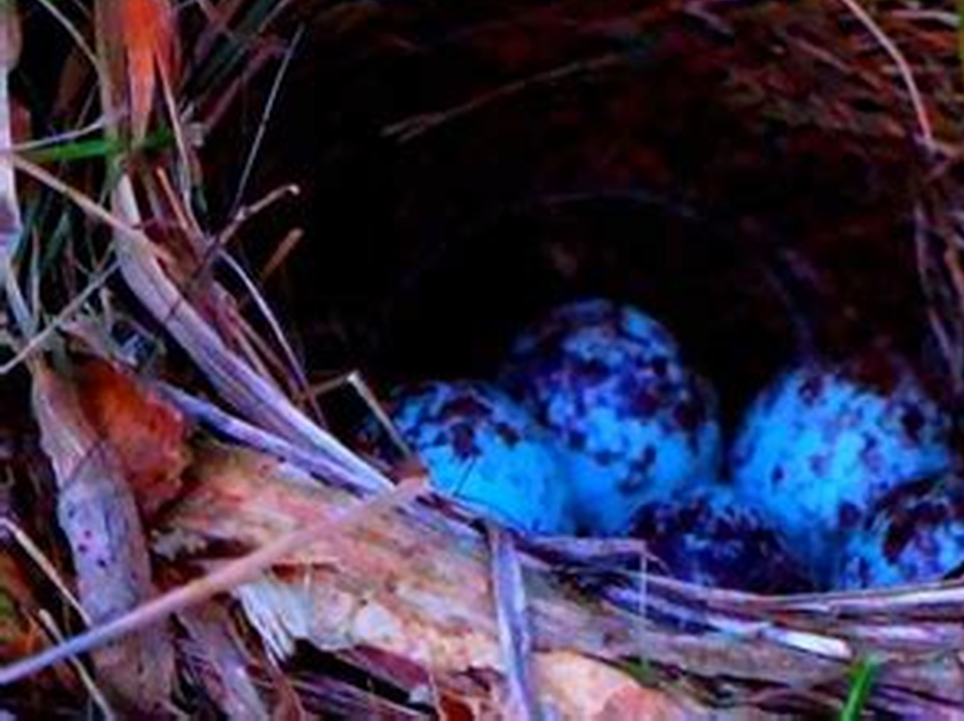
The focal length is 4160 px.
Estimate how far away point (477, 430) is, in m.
0.32
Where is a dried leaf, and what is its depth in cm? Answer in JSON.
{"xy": [103, 545], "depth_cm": 28.3}
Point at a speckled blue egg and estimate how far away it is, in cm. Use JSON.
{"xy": [614, 408], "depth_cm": 34.3}
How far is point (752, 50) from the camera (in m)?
0.35
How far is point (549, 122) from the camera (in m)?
0.36
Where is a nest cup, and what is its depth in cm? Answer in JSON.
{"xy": [641, 191], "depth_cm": 36.3}
